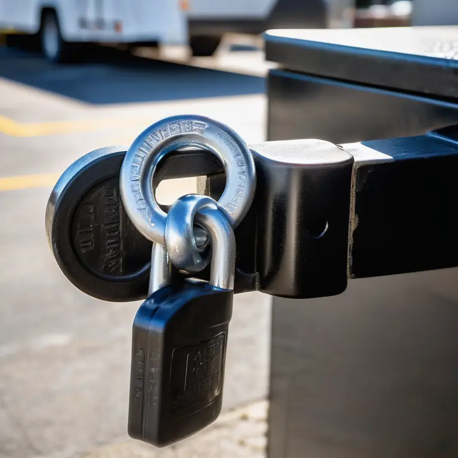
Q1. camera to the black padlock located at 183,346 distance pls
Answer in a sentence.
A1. Its depth is about 41.0 cm.

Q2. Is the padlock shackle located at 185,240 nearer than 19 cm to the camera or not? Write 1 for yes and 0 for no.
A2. 0

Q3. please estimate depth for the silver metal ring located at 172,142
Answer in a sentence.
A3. It's roughly 42.6 cm from the lens.

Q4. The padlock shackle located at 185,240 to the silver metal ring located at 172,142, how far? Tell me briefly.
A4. Estimated: 4.2 cm.

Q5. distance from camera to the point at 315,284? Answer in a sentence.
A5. It's 45.3 cm away.

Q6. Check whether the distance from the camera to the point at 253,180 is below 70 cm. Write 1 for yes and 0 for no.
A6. 1

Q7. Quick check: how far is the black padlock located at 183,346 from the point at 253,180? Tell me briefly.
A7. Estimated: 7.0 cm.

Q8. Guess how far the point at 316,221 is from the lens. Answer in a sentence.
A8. The depth is 44.8 cm.

